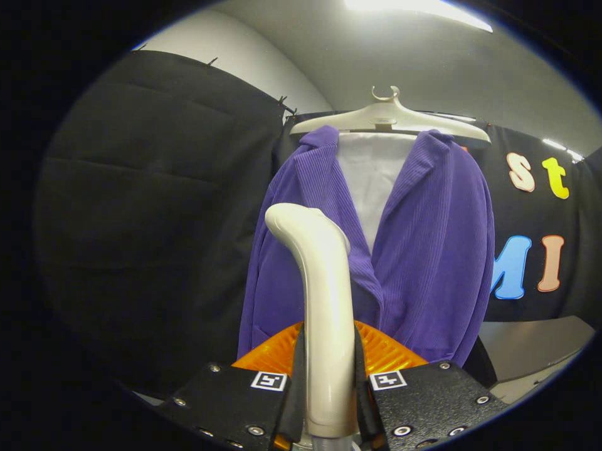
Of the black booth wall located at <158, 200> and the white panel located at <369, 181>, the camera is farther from the black booth wall.
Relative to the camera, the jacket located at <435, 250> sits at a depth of 7.9in.
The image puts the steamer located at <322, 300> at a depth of 4.3in.
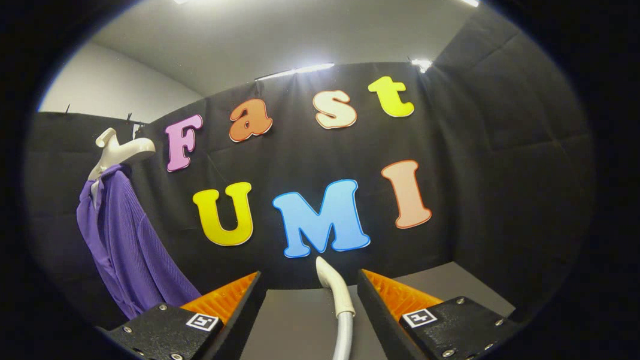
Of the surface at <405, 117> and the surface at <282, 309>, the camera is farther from the surface at <405, 117>.
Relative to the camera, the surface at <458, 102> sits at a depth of 24.3in.
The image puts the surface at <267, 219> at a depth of 30.4in.
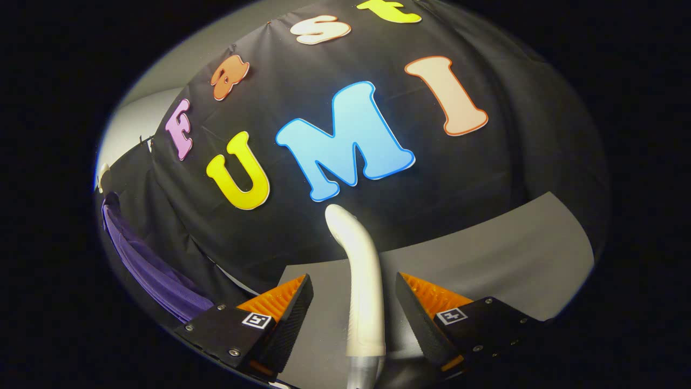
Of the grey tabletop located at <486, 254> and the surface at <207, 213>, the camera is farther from the surface at <207, 213>.
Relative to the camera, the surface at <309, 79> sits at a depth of 14.9in.
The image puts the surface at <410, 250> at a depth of 9.5in.
